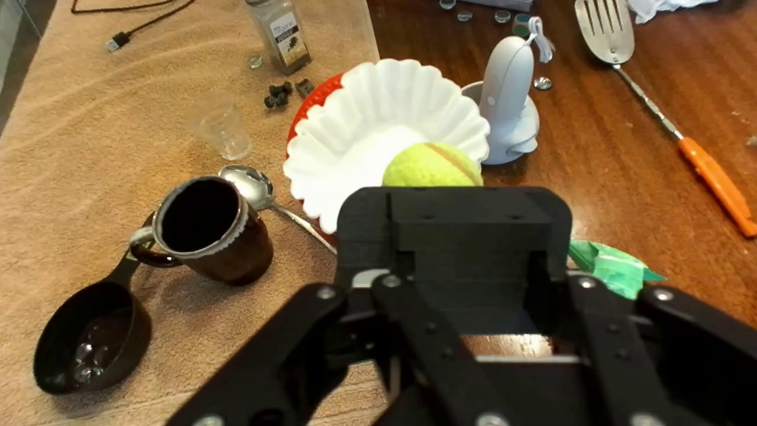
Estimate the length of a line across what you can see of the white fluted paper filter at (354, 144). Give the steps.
Real size ≈ 15.1 cm
Endpoints: (285, 174), (465, 97)
Size in the image = √((465 − 285)² + (174 − 97)²) = 196 px
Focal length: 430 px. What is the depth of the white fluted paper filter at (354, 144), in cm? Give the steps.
Depth = focal length × real size / size in the image = 430 × 15.1 / 196 = 33.1 cm
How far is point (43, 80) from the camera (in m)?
0.599
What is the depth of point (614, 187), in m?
0.402
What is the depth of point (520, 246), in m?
0.145
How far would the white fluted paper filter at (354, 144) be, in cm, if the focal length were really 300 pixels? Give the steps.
Depth = focal length × real size / size in the image = 300 × 15.1 / 196 = 23.1 cm
